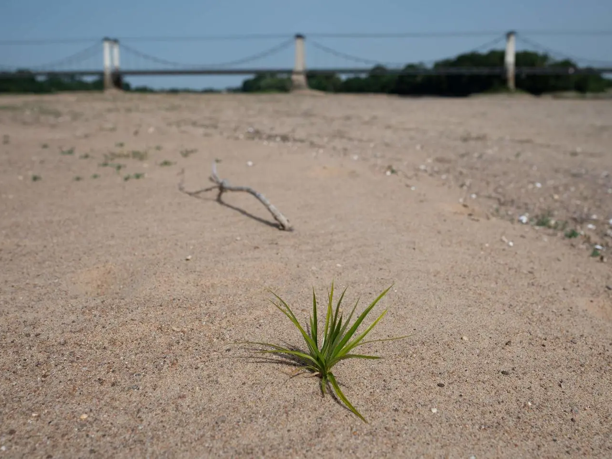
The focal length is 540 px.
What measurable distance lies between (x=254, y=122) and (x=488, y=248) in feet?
17.5

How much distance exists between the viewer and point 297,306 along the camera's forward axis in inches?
110

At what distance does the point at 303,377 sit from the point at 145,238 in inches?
71.2

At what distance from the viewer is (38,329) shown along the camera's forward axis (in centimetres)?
251

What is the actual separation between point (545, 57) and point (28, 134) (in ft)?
51.3

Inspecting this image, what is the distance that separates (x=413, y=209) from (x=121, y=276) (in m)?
2.37

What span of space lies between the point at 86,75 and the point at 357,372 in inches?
708

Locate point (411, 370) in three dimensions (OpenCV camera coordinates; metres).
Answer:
(0.46, 0.61, 2.34)

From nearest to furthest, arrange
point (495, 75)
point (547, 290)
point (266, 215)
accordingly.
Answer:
point (547, 290), point (266, 215), point (495, 75)

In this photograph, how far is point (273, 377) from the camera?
2225mm

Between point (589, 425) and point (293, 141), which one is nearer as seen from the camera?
point (589, 425)

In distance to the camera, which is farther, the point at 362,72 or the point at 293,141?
the point at 362,72

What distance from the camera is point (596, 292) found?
3.32 meters

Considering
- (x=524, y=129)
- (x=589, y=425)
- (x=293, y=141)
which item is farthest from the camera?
(x=524, y=129)

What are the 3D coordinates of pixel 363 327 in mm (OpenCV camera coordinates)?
(278, 477, 2630)

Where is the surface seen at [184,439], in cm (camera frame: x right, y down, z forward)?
(-42, 73, 190)

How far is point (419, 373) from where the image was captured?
2.33m

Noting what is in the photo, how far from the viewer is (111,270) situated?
314 centimetres

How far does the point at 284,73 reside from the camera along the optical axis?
15874 mm

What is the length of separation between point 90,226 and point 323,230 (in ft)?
5.36

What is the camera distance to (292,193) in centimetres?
466

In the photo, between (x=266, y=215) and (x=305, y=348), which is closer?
(x=305, y=348)

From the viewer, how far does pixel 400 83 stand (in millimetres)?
15977
